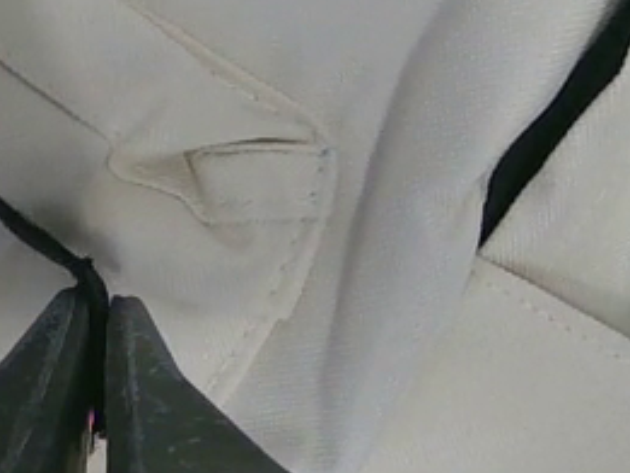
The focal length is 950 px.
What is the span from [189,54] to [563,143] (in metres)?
0.068

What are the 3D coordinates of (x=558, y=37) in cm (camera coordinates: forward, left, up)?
(17.2, -4.1, 3.5)

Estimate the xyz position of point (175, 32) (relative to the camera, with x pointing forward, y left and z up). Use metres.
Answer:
(0.174, 0.026, 0.038)

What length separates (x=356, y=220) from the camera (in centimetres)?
18.4

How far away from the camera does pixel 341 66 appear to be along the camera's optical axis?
0.584 ft

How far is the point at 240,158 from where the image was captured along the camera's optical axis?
0.178 m

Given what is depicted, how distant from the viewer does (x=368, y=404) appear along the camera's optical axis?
185 mm

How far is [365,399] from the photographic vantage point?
0.607 ft

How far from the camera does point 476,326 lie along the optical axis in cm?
18.1

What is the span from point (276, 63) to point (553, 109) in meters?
0.050

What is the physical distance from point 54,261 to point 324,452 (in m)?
0.065

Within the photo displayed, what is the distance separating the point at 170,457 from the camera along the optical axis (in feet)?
0.274

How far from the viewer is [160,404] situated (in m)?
0.097

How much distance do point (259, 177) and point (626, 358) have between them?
0.074 meters

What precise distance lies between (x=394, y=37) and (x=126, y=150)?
5.3 cm

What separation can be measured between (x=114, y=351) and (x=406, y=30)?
0.090 metres

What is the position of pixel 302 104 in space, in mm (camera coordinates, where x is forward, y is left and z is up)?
(179, 3, 25)

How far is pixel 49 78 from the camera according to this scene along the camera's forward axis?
168mm
